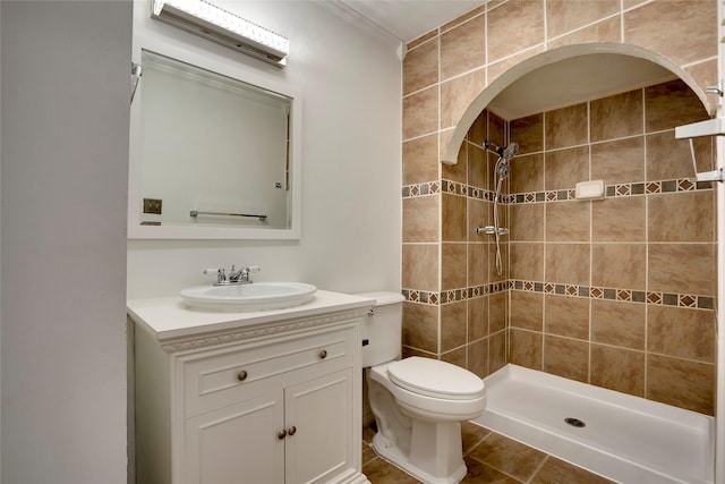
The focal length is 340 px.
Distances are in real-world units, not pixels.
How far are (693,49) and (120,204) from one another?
1.96 metres

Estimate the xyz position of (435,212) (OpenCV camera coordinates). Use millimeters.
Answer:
(453, -183, 2127)

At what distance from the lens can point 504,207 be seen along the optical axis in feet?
9.44

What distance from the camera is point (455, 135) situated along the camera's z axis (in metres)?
2.06

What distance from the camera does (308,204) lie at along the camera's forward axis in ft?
6.12

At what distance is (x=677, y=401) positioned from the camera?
2107mm

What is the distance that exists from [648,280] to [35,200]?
114 inches

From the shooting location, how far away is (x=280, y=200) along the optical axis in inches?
69.8

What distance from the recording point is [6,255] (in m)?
0.28

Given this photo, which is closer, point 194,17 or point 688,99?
point 194,17

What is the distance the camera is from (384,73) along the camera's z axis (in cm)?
226

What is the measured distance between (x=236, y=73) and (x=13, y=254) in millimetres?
1581

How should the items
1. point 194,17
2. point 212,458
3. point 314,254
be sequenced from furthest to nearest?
point 314,254 > point 194,17 > point 212,458

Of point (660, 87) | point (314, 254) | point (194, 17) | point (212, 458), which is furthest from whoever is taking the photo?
point (660, 87)

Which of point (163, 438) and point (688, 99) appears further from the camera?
point (688, 99)

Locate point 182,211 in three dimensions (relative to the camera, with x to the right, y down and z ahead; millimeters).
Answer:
(-778, -133, 1486)

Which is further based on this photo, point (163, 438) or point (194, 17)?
point (194, 17)

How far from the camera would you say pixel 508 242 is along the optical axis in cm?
288

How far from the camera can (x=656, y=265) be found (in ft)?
7.25

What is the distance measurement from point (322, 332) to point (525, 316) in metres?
2.09

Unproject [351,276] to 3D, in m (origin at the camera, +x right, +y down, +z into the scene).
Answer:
(-0.06, 0.20, 2.07)

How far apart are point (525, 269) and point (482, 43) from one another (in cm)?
173

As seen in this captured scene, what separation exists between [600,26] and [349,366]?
189cm
